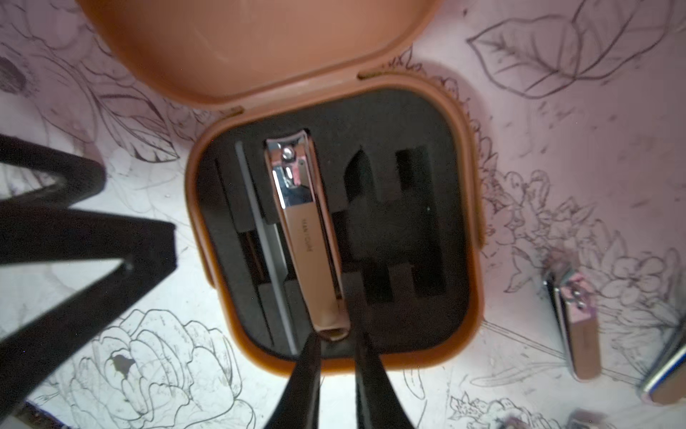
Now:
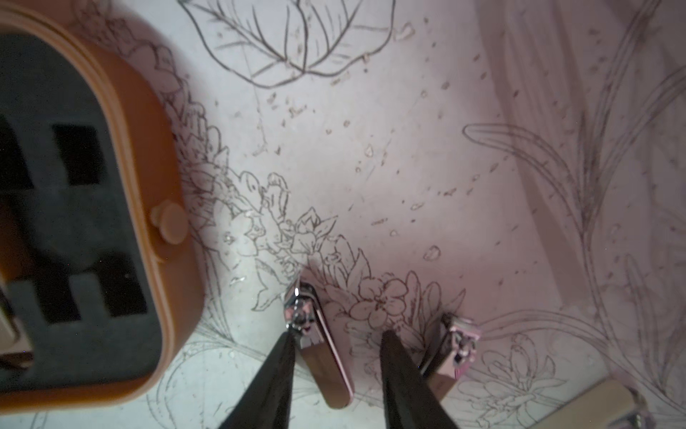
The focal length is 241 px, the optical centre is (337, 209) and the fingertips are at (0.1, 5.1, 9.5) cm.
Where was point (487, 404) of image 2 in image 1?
out of view
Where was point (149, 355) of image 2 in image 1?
[451, 329]
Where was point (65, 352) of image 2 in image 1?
[379, 327]
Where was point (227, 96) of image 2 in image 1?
[500, 110]
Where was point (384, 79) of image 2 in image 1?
[656, 72]
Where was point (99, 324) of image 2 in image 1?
[408, 304]
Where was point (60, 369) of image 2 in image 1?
[373, 340]
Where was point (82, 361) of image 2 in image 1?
[390, 334]
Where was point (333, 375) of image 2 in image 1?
[592, 347]
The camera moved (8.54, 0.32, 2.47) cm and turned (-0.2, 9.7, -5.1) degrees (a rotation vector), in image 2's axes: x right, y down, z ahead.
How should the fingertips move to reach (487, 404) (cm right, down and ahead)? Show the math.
Same point in image 1: out of view, so can't triangulate
Depth by eye ≈ 10.7 cm
Right of the camera ≈ 6.7 cm
Down from the camera ≈ 8.1 cm
From the fingertips = (right, down, depth) − fingertips = (6.7, 8.1, 10.7) − (0.1, 5.1, 9.5) = (6.6, 3.0, 1.2) cm
Between the fingers? no
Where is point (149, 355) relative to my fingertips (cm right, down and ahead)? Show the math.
Same point in image 1: (451, 329)
Lens distortion: small
With the camera's turn undone = (451, 329) rotated by (0.2, -9.7, 5.1) degrees = (394, 328)
Disparity in x = 394 − 149 = 245 px
Pixels from centre = 394 − 337 = 57 px
Depth = (focal length × move right − pixels from centre × move ahead) ÷ disparity = (241 × 8.54 − 57 × 2.47) ÷ 245 = (2058.14 − 140.79) ÷ 245 = 1917.35 ÷ 245 = 7.8 cm
Right of the camera ≈ -6.1 cm
Down from the camera ≈ 4.4 cm
From the fingertips = (right, down, depth) − fingertips = (-6.1, 4.4, 7.8) − (0.1, 5.1, 9.5) = (-6.2, -0.7, -1.7) cm
Between the fingers? no
